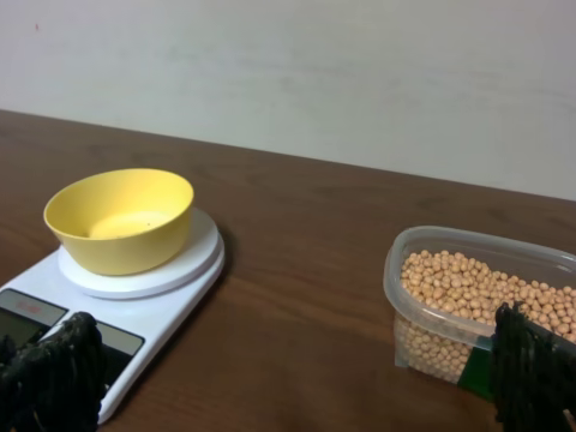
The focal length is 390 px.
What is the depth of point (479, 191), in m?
0.546
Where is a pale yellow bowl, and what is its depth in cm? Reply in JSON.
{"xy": [117, 216], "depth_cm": 37.0}
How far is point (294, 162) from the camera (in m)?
0.614
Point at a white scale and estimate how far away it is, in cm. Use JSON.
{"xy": [141, 305], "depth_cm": 30.7}
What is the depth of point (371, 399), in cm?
27.0
